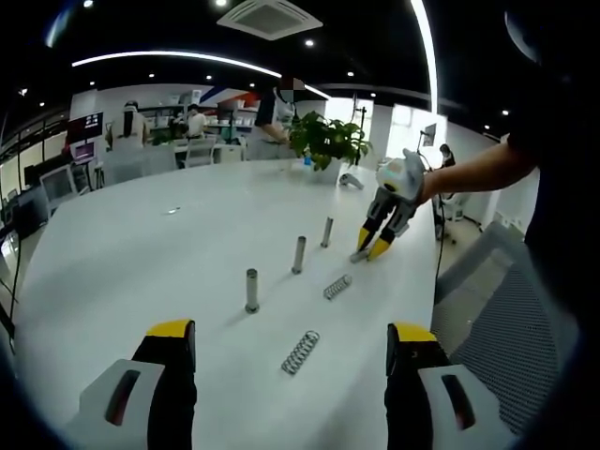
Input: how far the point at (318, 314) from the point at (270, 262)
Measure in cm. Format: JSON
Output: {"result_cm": 12.0}
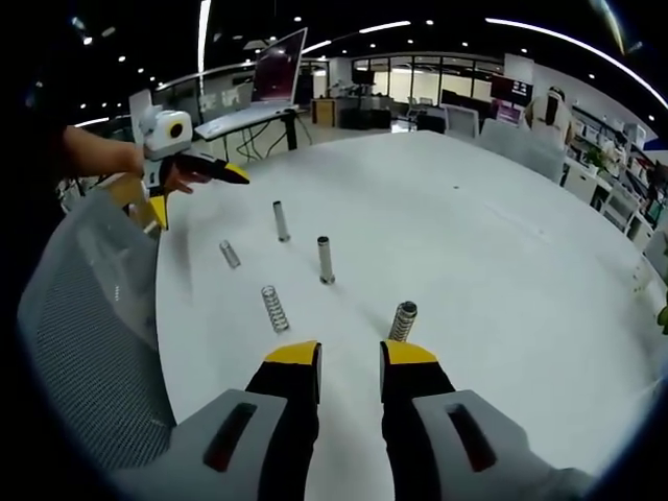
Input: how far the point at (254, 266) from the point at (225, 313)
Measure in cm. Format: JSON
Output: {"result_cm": 7.4}
